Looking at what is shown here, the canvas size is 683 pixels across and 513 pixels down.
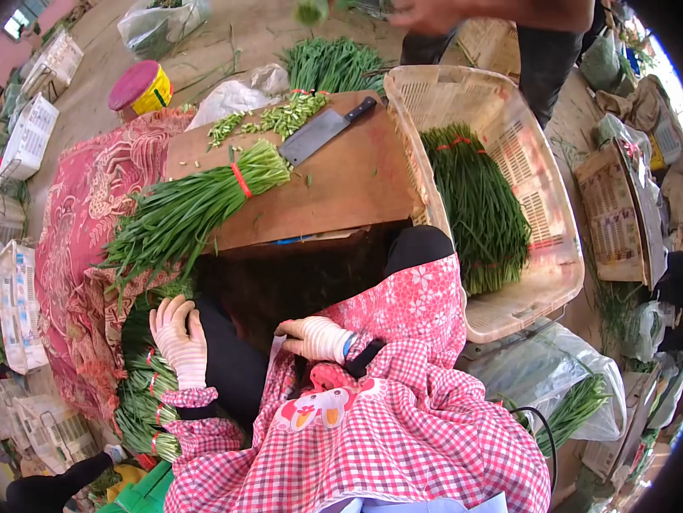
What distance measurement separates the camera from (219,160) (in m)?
0.58

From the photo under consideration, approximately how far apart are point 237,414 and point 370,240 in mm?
642

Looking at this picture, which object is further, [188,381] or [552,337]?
[552,337]

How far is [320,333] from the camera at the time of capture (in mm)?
420

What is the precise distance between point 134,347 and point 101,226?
15.51 inches

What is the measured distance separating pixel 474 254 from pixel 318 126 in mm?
587

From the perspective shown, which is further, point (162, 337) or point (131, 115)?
point (131, 115)

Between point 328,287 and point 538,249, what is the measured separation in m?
0.72

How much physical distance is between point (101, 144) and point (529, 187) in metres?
1.69

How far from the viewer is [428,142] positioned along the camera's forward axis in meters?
0.82

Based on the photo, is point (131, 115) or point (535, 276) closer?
point (535, 276)

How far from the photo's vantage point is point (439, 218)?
1.633 ft

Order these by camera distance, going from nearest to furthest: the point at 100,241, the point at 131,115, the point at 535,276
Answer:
the point at 100,241 → the point at 535,276 → the point at 131,115

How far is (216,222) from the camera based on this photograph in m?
0.52

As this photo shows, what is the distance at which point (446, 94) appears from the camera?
25.92 inches

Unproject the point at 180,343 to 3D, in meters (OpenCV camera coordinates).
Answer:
(-0.257, 0.141, 0.347)

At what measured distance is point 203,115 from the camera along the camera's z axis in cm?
75.0

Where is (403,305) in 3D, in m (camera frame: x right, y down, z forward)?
(0.102, 0.079, 0.413)

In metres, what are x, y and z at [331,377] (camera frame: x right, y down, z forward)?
(-0.015, 0.201, 0.404)

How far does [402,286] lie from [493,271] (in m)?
0.58

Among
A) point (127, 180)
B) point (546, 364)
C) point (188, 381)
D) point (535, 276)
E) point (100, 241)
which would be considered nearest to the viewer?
point (188, 381)

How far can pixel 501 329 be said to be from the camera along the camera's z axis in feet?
1.57

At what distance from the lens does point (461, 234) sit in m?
0.73
